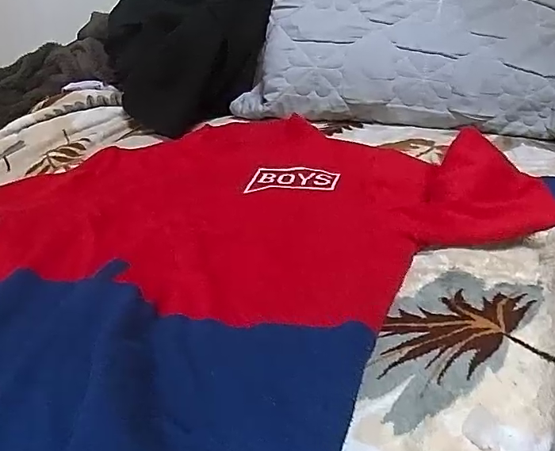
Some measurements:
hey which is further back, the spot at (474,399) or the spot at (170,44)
spot at (170,44)
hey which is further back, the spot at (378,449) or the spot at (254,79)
spot at (254,79)
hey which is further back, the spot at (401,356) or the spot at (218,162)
spot at (218,162)
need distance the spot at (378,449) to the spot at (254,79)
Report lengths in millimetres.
600
